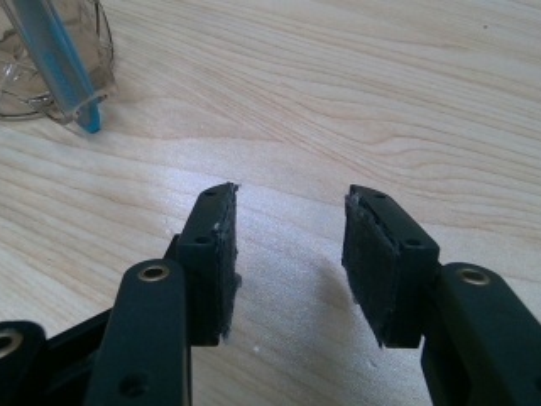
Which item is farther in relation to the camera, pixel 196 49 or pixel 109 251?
pixel 196 49

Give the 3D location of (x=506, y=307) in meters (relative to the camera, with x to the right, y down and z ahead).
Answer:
(0.039, 0.017, 0.062)

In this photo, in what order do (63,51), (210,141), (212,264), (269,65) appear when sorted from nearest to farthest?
(212,264)
(63,51)
(210,141)
(269,65)

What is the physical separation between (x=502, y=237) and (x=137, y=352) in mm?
123

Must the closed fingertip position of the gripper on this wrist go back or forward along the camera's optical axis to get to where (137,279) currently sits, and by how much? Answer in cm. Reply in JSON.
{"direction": "back", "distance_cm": 4.5}

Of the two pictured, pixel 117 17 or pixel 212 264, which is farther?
pixel 117 17

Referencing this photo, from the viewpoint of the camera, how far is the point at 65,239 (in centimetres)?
12.2

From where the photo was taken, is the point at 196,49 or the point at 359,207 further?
the point at 196,49

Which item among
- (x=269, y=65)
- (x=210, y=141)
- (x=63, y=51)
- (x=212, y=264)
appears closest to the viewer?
(x=212, y=264)

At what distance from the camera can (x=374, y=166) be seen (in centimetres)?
14.1

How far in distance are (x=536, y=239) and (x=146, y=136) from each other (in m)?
0.15

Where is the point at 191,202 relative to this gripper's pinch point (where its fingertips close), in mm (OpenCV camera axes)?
(-34, -9, 18)

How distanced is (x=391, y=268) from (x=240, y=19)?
162 millimetres

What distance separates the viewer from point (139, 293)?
0.06 metres

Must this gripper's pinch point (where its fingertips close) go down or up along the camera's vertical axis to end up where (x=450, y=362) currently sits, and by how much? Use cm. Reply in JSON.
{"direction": "down", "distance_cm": 1.9}

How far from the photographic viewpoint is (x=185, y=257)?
0.07 metres

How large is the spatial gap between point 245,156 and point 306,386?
82 mm

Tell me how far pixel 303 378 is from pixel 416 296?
4.5cm

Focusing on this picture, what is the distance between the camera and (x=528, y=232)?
0.419ft

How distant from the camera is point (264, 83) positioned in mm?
164

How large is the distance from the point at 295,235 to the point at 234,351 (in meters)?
0.04

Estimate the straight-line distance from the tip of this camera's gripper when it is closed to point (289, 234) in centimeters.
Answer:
1.2

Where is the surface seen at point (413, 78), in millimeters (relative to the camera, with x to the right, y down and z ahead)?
(65, -56, 168)

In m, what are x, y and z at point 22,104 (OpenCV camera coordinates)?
(-0.099, -0.039, 0.143)

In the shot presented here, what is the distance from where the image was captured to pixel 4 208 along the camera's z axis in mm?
127

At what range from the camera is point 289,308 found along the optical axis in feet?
0.37

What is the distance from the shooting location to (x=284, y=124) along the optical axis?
15.1cm
